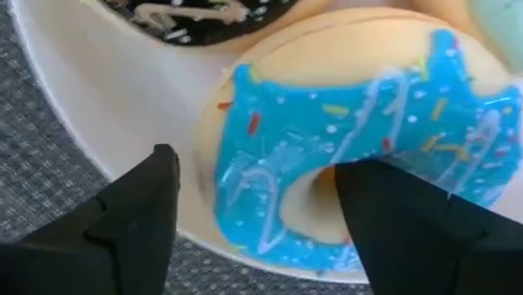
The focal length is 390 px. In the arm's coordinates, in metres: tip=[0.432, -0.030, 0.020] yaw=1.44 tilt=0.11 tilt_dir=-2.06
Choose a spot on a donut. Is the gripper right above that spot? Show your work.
Donut: at (364, 151)
Where the gripper would land: (258, 160)
Offset right in the image ≈ 0.022 m
Offset up in the image ≈ 0.014 m
Image right, in the arm's axes = (cos(yaw), sin(yaw)) = (cos(1.44), sin(1.44)) = (0.130, 0.991)
Image up, in the arm's axes = (-sin(yaw), cos(yaw)) = (-0.991, 0.130)
Move = offset right × image right + offset up × image up = 0.022 × (0.130, 0.991) + 0.014 × (-0.991, 0.130) = (-0.011, 0.024) m
Target = tip + move = (0.432, -0.030) + (-0.011, 0.024) = (0.421, -0.006) m
Length of the move = √((-0.011)² + 0.024²) = 0.026 m
Lined up (within 0.02 m)? 0.026 ≥ 0.02, so no
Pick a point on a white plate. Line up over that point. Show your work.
White plate: at (94, 109)
Where the gripper would land: (258, 160)
Offset right in the image ≈ -0.050 m
Offset up in the image ≈ 0.011 m
Image right, in the arm's axes = (cos(yaw), sin(yaw)) = (cos(1.44), sin(1.44)) = (0.130, 0.991)
Image up, in the arm's axes = (-sin(yaw), cos(yaw)) = (-0.991, 0.130)
Move = offset right × image right + offset up × image up = -0.050 × (0.130, 0.991) + 0.011 × (-0.991, 0.130) = (-0.017, -0.048) m
Target = tip + move = (0.432, -0.030) + (-0.017, -0.048) = (0.415, -0.078) m
Length of the move = √((-0.017)² + (-0.048)²) = 0.051 m
Already lined up (within 0.02 m)? 0.051 ≥ 0.02, so no
